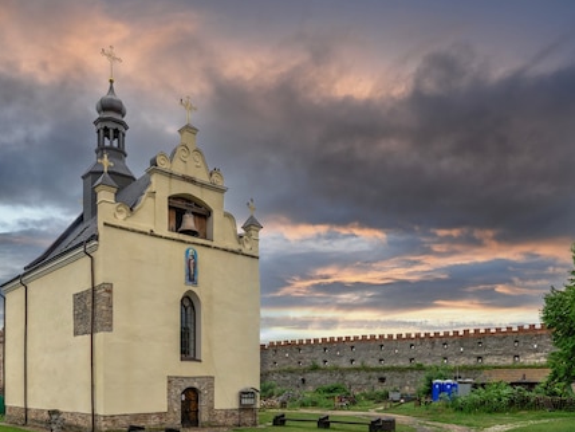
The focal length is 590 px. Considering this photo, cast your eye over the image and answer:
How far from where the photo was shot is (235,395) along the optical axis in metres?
27.0

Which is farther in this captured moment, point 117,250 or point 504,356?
point 504,356

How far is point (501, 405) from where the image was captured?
33324 millimetres

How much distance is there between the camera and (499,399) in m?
33.6

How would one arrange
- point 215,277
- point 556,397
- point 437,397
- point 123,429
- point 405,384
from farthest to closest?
point 405,384 → point 437,397 → point 556,397 → point 215,277 → point 123,429

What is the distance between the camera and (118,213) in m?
24.1

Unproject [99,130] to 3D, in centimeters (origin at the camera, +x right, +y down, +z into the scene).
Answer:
(-1041, -471, 3273)

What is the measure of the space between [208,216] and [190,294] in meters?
3.88

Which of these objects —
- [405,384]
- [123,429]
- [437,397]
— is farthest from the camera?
[405,384]

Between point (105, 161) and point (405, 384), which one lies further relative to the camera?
point (405, 384)

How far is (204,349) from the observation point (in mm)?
26279

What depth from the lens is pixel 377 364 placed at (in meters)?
53.1

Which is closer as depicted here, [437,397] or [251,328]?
[251,328]

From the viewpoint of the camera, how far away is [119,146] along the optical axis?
108ft

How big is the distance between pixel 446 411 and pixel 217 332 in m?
15.9

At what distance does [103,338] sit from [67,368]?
3454 millimetres

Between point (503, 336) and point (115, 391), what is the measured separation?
3455cm

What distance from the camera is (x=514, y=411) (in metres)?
32.9

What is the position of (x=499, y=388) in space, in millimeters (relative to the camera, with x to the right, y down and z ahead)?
(12737, 10375, 35343)

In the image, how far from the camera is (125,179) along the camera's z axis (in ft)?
104

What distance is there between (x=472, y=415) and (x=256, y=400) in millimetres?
12769

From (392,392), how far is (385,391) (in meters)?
1.17

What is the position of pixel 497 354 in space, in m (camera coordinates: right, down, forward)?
(16.91, 11.17, 47.31)
